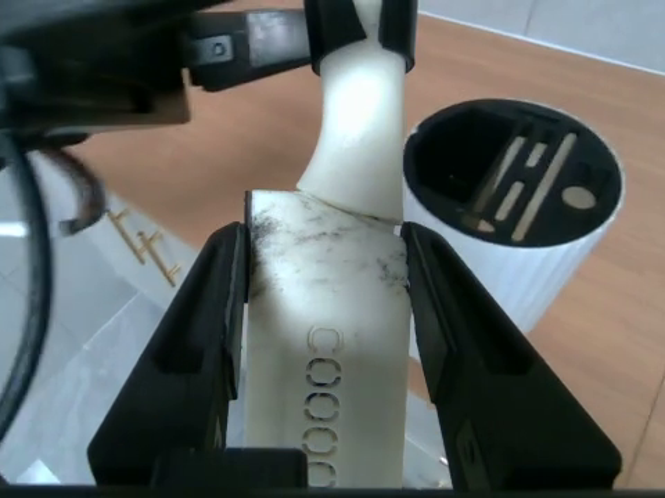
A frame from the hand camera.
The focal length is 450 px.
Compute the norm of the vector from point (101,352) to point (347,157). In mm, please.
1464 millimetres
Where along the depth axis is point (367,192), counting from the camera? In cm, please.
14.8 centimetres
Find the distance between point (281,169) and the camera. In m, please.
0.652 metres
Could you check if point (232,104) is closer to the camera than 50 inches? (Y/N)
Y
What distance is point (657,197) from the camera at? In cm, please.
58.7 centimetres
